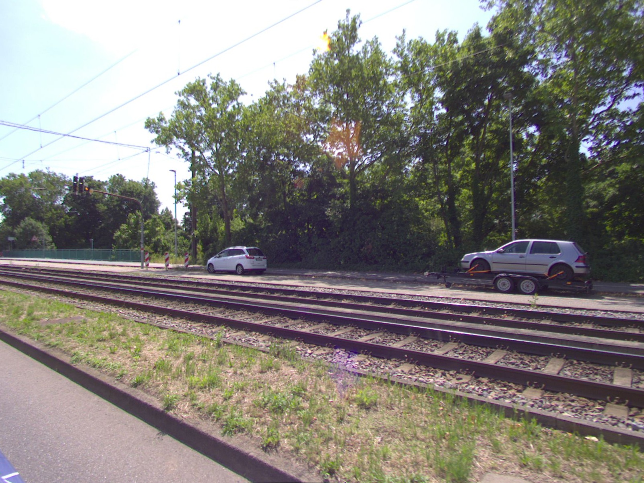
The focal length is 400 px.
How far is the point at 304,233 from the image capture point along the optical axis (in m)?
29.0

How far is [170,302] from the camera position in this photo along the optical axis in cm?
1056

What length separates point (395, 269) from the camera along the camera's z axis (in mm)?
23446

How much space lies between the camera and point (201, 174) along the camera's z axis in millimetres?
32586

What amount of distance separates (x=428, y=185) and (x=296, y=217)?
9033mm

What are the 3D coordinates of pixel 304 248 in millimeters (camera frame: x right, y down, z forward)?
(-1289, 499, 28027)

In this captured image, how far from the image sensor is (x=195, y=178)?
3592 centimetres

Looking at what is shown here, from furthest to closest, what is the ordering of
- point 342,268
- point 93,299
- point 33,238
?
point 33,238 → point 342,268 → point 93,299

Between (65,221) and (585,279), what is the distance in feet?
283

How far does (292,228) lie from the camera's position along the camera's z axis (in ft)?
94.7

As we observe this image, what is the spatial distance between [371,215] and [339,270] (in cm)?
457

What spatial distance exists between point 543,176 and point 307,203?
1460 centimetres

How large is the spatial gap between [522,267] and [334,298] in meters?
7.30

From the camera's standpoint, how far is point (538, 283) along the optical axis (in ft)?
45.2

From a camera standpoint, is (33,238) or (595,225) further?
(33,238)

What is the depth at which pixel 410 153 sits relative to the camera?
72.1 ft

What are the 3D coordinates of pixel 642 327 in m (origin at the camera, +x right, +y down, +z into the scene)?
(5.56, 1.45, 7.37)

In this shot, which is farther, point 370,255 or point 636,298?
point 370,255

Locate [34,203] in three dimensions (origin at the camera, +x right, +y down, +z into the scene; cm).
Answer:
(-5717, -731, 7636)

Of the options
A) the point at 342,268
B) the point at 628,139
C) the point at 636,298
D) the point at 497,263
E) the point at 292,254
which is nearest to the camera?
the point at 636,298

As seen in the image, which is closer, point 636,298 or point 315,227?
point 636,298

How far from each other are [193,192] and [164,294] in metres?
22.1

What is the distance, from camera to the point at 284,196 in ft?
102
